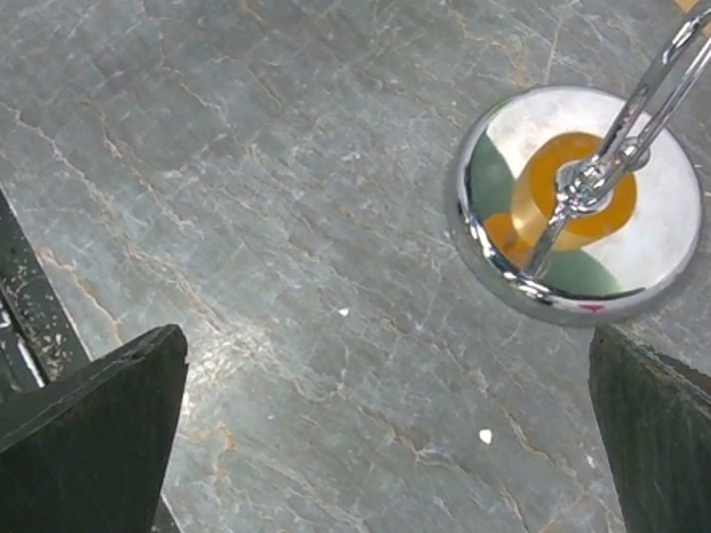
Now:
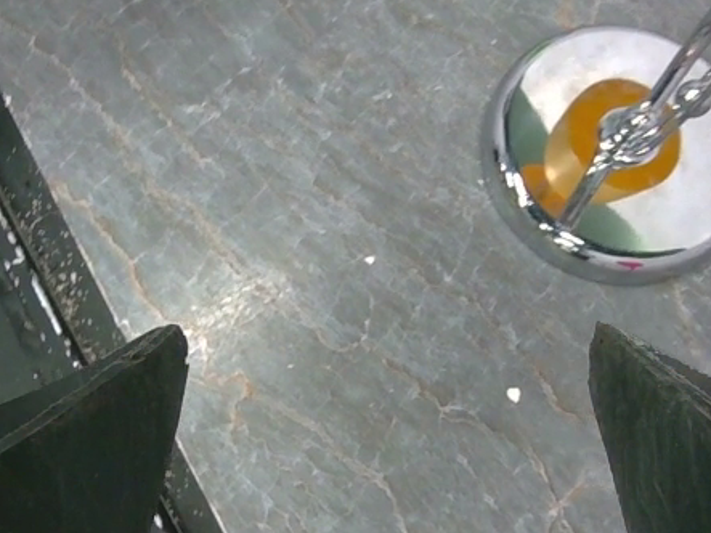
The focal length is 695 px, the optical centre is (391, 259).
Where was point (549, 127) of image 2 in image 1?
[512, 181]
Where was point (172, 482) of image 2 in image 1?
out of view
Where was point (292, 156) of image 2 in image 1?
[268, 216]
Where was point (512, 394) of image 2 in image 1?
[484, 435]
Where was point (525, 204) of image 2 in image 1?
[489, 254]
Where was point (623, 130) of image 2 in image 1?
[577, 182]
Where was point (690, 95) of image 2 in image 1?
[629, 151]
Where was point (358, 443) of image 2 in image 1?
[338, 490]
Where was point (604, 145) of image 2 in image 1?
[560, 196]
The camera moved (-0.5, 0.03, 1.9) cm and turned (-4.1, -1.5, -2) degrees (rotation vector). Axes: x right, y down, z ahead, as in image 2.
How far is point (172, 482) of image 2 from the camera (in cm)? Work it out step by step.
Match in image 1: out of view, so can't triangulate
Depth ≈ 32.1 cm
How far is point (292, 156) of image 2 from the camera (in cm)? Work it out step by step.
Match in image 1: (268, 216)
Lens distortion: small
Without the rotation = (268, 216) rotated by (4.1, 1.5, 2) degrees = (288, 162)
Disparity in y = 162 - 156 = 6 px, too small to triangulate
Depth ≈ 37.0 cm
